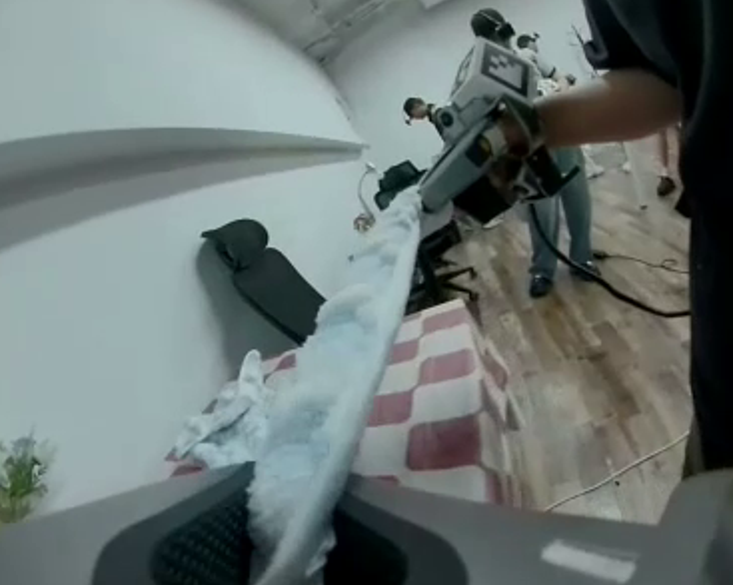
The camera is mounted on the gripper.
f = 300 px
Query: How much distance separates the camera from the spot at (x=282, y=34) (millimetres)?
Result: Its depth is about 2928 mm.
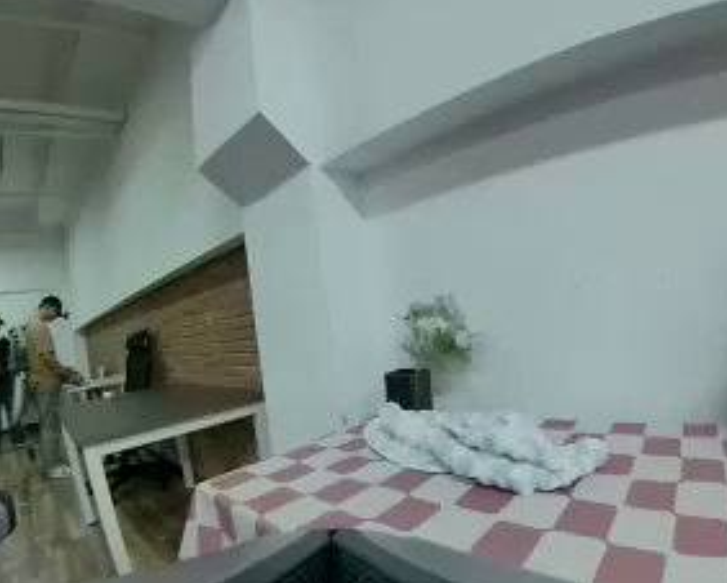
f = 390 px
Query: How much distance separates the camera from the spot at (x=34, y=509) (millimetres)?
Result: Its depth is about 1934 mm.
